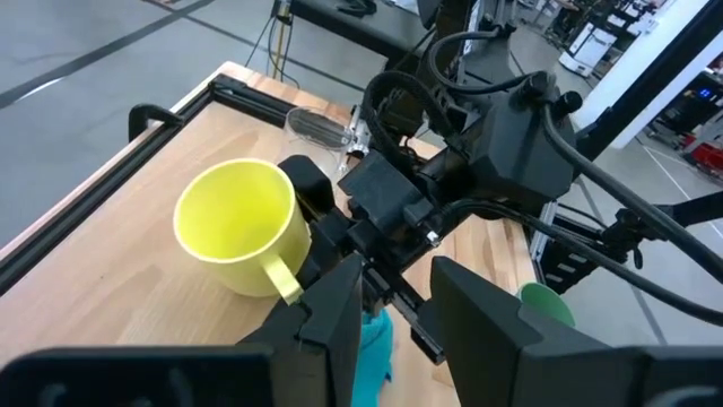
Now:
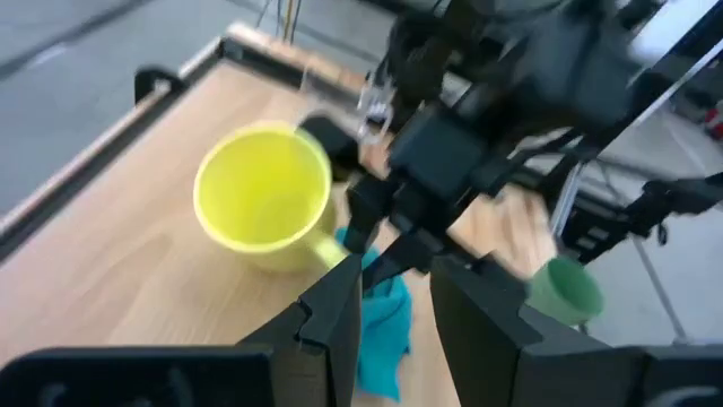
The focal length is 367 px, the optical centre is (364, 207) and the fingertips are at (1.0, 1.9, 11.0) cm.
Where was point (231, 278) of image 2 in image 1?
[216, 307]
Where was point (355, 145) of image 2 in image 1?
[327, 183]
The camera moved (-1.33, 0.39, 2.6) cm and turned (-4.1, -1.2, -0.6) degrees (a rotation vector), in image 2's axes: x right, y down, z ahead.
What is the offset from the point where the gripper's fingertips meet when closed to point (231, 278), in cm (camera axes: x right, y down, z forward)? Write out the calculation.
Match in image 1: (216, 307)
Lens distortion: small
Corrected for the turn = (216, 307) rotated by (4.1, 1.2, 0.6) degrees = (226, 277)
Parallax in x = 226 - 231 = -5 px, too small to triangulate
Estimated depth: about 27.8 cm
Right of the camera = (x - centre x) * depth / focal length = (231 - 364) * 27.8 / 367 = -10.1 cm
Down from the camera = (y - centre y) * depth / focal length = (278 - 207) * 27.8 / 367 = 5.4 cm
From the fingertips = (right, down, depth) - fingertips = (-10.1, 5.4, 27.8) - (1.0, 1.9, 11.0) = (-11.1, 3.5, 16.8) cm
If I closed now, would that point be between the fingertips? no
